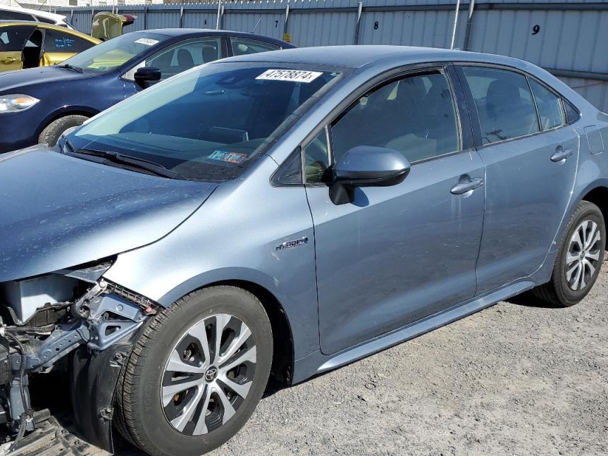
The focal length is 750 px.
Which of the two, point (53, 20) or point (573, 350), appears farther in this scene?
point (53, 20)

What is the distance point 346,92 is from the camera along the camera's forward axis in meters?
3.73

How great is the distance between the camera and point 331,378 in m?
4.11

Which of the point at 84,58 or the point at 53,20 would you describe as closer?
the point at 84,58

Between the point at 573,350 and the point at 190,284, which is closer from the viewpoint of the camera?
the point at 190,284

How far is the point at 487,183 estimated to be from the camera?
168 inches

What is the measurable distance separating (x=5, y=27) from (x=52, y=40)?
3.61ft

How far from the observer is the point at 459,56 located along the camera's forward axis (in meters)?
4.51

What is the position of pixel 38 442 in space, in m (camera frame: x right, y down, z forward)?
(-1.03, 0.83, 2.84)

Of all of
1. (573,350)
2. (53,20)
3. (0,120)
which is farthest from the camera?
(53,20)

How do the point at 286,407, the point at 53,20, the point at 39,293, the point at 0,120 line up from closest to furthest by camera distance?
1. the point at 39,293
2. the point at 286,407
3. the point at 0,120
4. the point at 53,20

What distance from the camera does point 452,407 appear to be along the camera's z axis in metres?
3.89

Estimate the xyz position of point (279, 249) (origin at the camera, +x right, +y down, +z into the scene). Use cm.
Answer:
(-11, 9, 326)

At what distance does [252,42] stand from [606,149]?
16.0ft

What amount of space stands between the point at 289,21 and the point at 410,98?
14265 millimetres

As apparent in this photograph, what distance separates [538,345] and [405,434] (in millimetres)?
1540

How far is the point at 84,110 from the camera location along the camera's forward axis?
790 centimetres

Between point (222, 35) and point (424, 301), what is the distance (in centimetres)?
567

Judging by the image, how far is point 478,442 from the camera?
140 inches

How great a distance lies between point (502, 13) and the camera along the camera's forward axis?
42.6ft

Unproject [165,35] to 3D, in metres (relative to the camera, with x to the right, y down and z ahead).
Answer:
(-1.59, -2.21, 8.58)

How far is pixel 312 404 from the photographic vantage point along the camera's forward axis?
380 centimetres

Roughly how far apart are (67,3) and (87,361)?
57.0 m
